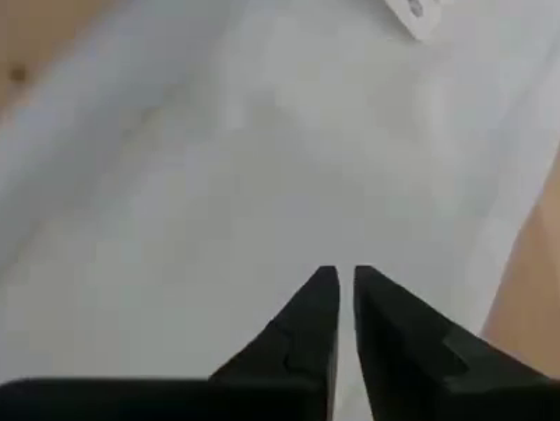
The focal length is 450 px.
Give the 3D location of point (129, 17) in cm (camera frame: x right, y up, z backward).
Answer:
(-5.4, 7.0, -16.4)

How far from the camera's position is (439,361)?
0.200 feet

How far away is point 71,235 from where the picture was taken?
0.495ft

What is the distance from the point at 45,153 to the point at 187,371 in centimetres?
8.6

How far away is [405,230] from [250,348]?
105 millimetres

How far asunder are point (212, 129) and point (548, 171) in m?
0.13

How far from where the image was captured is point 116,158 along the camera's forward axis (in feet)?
0.51

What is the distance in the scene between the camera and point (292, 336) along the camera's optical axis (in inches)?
2.72

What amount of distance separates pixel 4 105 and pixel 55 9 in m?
0.04

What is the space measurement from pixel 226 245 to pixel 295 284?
0.03 meters

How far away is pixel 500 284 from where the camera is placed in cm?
15.7

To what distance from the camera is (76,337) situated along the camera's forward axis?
0.15 m

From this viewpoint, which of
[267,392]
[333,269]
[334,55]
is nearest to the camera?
[267,392]

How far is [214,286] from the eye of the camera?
0.15 metres

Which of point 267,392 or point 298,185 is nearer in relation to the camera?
point 267,392

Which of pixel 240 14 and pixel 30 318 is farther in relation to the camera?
pixel 240 14

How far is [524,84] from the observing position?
0.558 ft

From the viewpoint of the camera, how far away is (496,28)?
17.3 cm

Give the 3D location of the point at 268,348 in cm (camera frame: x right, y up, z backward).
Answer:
(-0.2, -2.0, -6.5)

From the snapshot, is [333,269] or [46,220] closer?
[333,269]

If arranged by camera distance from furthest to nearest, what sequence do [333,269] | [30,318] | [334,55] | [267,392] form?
1. [334,55]
2. [30,318]
3. [333,269]
4. [267,392]

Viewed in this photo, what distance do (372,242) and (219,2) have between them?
10.4cm

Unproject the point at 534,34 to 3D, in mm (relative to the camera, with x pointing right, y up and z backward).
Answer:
(102, 70, -174)
